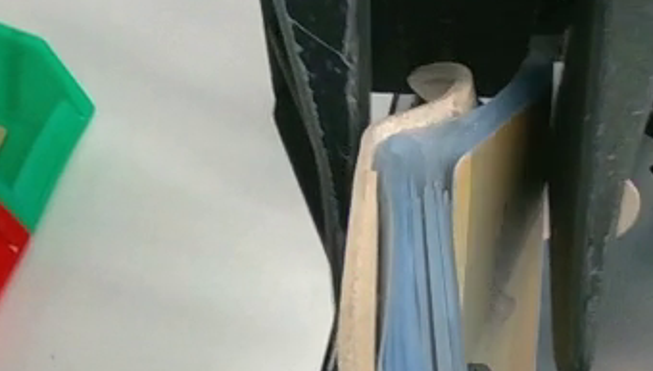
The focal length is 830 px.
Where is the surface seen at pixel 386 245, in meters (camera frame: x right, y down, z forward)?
(0.008, 0.008, 0.111)

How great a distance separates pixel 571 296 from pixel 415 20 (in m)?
0.065

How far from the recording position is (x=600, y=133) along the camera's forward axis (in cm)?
14.5

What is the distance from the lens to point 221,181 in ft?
2.217

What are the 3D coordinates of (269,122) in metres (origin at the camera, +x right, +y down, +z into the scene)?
(-0.045, -0.052, 0.728)

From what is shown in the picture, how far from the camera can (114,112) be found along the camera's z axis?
0.684m

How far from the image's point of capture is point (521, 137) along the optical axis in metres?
0.151

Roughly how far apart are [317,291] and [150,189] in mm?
147

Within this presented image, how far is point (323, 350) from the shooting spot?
24.00 inches

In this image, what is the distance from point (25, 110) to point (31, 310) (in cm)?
15.4

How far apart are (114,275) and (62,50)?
209 mm

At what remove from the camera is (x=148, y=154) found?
66.9 cm

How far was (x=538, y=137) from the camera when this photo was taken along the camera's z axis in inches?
6.32

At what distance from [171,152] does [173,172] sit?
0.059 feet

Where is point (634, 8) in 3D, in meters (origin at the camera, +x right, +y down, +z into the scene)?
(0.053, -0.030, 0.140)

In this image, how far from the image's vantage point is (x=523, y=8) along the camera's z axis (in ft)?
0.552

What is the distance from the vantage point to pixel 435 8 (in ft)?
0.564
